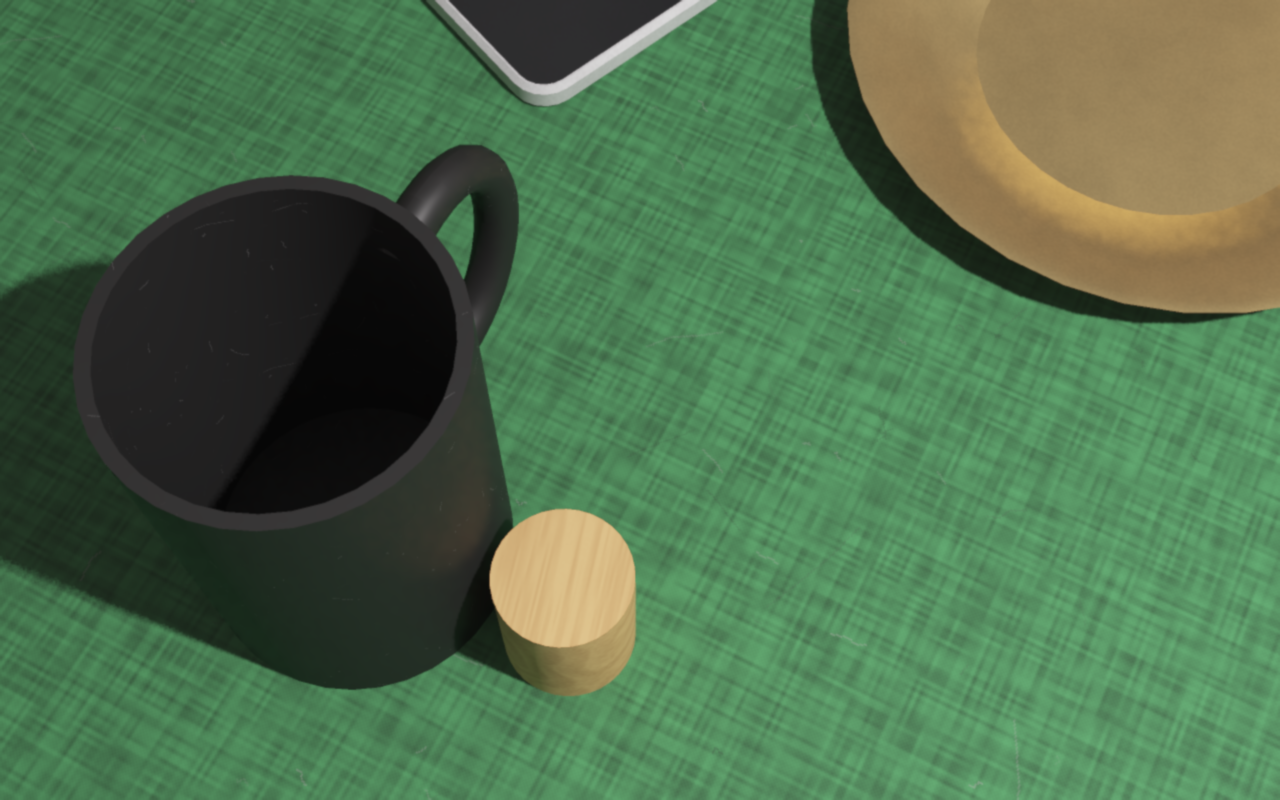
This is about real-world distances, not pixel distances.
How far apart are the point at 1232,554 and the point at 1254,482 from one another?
0.77 inches

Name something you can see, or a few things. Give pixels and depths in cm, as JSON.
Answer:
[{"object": "cylinder", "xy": [565, 601], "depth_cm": 32.9}]

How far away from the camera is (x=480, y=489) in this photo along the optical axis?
12.39 inches

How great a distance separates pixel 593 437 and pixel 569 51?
0.352 ft

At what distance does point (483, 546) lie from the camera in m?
0.335

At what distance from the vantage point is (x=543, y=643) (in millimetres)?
325

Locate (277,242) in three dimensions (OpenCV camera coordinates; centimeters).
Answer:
(-7.0, -3.1, 31.4)

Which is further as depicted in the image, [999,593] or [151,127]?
[151,127]

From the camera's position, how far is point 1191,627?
0.365 metres

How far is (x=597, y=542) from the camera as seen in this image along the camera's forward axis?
0.334m

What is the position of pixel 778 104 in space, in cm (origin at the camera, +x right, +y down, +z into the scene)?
(3.6, -7.8, 42.6)

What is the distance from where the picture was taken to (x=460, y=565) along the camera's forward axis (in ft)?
1.071

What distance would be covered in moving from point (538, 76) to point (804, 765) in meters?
0.187

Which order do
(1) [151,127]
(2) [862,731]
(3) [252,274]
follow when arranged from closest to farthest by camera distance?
(3) [252,274]
(2) [862,731]
(1) [151,127]

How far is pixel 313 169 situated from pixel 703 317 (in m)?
0.109

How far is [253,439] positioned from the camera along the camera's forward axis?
14.64 inches

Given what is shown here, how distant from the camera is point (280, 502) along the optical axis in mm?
374

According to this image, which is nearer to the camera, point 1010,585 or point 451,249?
point 1010,585
